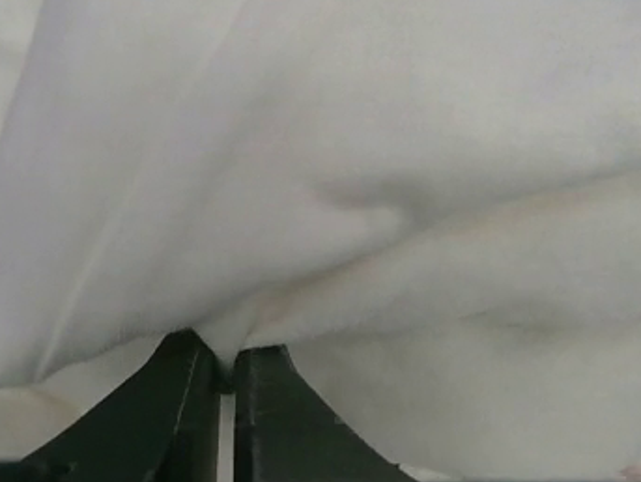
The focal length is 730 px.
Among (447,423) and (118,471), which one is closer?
(118,471)

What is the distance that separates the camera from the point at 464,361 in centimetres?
14.1

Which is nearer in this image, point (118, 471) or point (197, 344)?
point (118, 471)

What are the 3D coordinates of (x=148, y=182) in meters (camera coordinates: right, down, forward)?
(-0.025, -0.008, 0.102)

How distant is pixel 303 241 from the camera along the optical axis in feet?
0.35

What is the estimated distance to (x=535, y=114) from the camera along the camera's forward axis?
95 millimetres

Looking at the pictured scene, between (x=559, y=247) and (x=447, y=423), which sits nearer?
(x=559, y=247)

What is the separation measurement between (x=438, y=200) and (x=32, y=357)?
0.06m

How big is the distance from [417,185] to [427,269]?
1.8cm

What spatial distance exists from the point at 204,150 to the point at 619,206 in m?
0.06

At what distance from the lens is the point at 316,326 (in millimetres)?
119

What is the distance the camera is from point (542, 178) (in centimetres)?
9.9

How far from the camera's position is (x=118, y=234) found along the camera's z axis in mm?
104

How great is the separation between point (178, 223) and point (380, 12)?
1.60 inches

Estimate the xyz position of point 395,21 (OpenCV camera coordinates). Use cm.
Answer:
(1.0, -2.9, 9.7)

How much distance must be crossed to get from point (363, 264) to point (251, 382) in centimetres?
2.6

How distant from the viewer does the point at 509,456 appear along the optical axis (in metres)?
0.14

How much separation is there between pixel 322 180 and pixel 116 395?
0.132 feet

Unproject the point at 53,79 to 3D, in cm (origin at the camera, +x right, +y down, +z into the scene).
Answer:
(-3.9, -2.4, 10.4)

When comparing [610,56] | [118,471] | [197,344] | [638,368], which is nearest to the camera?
[118,471]

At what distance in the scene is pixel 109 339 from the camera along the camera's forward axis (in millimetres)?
110

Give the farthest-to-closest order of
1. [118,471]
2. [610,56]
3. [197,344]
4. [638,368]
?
[638,368], [197,344], [610,56], [118,471]

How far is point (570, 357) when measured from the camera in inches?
5.43
